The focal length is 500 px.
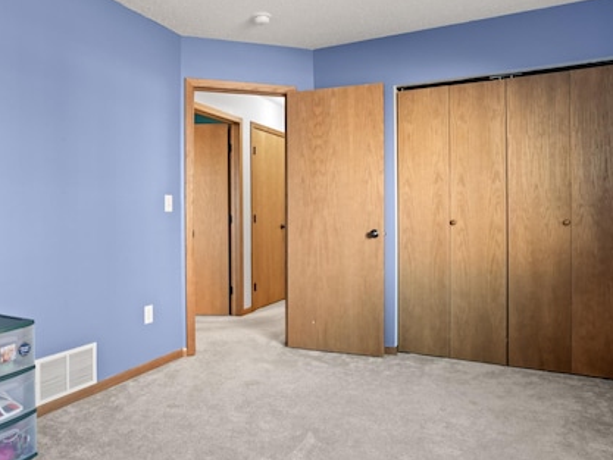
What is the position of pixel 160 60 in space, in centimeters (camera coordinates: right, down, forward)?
(-99, -114, 335)

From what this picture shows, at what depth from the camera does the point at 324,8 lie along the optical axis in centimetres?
316

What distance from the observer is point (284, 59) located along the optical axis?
3863 mm

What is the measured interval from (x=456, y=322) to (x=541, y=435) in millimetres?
1272

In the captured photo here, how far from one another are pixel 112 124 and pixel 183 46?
0.97 m

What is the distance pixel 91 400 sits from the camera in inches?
105

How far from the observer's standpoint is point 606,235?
125 inches

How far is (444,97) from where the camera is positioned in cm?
359

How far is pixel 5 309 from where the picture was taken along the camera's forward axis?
2.24 meters

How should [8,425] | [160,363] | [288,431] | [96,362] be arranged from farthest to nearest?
[160,363]
[96,362]
[288,431]
[8,425]

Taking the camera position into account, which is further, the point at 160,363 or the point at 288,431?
the point at 160,363

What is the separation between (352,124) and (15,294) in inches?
96.0

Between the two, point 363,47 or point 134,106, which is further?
point 363,47

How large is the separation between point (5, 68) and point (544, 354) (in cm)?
349

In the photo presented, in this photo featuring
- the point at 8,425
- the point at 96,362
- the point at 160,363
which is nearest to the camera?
the point at 8,425

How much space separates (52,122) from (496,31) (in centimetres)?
281

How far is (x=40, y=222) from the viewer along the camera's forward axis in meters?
2.44

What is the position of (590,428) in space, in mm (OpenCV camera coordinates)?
(1315, 926, 2441)

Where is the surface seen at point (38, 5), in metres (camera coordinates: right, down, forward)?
(-1.34, -1.13, 2.44)

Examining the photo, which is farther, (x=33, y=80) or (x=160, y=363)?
(x=160, y=363)

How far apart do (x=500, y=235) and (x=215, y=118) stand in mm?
2769

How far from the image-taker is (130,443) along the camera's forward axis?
2.15 meters

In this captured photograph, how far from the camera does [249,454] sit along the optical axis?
6.80 ft
